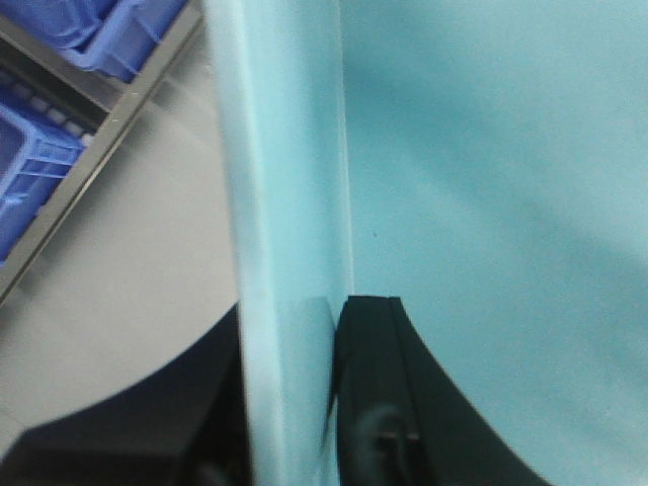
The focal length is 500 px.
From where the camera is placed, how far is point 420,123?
0.540 ft

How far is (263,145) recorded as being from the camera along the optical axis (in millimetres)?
76

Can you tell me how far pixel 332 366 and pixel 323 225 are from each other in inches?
1.64

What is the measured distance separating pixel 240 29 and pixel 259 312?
39mm

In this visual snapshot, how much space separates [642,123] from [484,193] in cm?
5.1

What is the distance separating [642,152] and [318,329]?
0.407 feet

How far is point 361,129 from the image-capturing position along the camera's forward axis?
0.17 metres

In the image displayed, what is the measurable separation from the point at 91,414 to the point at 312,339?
0.04m

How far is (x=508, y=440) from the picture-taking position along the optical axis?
0.17 metres

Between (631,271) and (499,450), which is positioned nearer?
(499,450)

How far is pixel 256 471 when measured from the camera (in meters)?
0.07

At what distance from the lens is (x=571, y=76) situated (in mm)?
154

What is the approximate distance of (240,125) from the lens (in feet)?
0.23

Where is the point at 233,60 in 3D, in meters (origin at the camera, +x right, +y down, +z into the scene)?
(-0.010, -0.021, 0.067)

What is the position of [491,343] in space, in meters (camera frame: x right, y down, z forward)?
(0.062, 0.042, 0.171)

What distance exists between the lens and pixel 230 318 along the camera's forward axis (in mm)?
94

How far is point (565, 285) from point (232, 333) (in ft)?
0.41

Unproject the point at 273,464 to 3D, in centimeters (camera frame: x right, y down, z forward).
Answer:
(-0.5, 3.4, 7.1)

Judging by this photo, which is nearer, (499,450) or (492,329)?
(499,450)

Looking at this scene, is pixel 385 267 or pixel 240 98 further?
pixel 385 267

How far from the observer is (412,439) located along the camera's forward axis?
0.222ft
